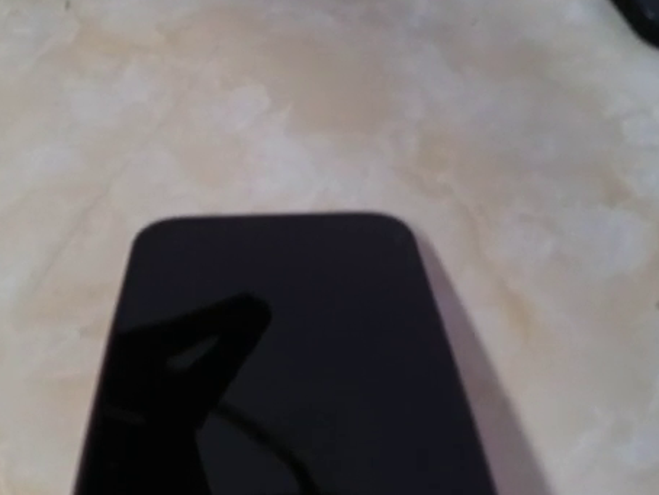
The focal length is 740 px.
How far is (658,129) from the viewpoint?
0.240m

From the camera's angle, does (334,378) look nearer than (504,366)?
Yes

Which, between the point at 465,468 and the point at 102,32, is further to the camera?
the point at 102,32

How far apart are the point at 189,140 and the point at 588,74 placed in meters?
0.140

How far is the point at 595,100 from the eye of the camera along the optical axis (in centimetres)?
24.4

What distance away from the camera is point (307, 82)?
234mm

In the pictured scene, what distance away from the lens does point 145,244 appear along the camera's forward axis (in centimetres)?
18.0

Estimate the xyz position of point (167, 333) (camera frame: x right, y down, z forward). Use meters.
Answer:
(-0.035, 0.019, 0.158)

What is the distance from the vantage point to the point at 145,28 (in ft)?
0.798

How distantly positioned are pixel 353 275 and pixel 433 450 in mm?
52

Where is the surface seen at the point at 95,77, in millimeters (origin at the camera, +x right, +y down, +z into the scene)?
(-74, -55, 227)

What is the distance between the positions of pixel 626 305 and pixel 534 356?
0.034 meters

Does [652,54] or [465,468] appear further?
[652,54]

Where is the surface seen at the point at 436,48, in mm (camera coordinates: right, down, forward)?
(37, -68, 250)

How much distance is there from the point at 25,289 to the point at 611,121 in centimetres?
18.9

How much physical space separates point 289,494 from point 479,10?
0.200 meters

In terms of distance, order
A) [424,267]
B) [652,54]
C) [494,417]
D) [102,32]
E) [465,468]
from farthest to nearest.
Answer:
1. [652,54]
2. [102,32]
3. [424,267]
4. [494,417]
5. [465,468]

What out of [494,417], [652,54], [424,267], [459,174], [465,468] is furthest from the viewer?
[652,54]

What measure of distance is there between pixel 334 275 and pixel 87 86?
108 mm

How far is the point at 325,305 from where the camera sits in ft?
0.550

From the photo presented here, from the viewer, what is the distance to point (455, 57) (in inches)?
9.78

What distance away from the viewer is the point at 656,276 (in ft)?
0.668

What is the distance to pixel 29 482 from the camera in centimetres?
15.2
